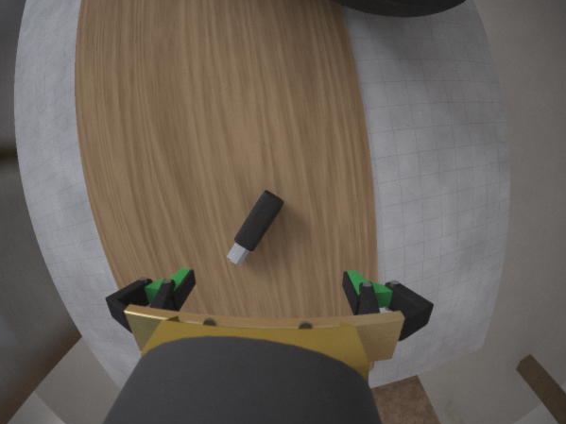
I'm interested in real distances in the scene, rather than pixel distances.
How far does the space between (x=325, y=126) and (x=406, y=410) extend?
23.30 inches

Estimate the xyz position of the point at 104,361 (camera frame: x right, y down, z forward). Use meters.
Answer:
(-0.244, 0.204, 0.235)

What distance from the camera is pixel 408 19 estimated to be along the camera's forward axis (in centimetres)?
13.6

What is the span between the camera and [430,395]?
1.195m

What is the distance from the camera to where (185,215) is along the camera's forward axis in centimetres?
17.8

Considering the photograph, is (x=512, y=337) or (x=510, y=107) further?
(x=512, y=337)

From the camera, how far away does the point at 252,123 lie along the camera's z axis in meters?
0.160

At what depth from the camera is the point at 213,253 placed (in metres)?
0.185

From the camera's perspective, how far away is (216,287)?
0.631 ft

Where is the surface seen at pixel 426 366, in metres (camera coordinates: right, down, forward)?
(0.167, 0.183, 0.219)

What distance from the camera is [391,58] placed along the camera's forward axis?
0.478 feet

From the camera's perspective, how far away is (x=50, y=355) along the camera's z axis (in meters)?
0.289

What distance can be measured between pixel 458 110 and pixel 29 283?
2.296 ft

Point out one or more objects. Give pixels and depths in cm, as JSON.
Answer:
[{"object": "plug", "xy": [255, 226], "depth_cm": 16.3}]

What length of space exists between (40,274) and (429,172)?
25.98 inches

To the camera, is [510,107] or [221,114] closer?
[221,114]

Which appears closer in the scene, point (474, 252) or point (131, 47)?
point (131, 47)

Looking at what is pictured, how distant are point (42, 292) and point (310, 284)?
55.0cm
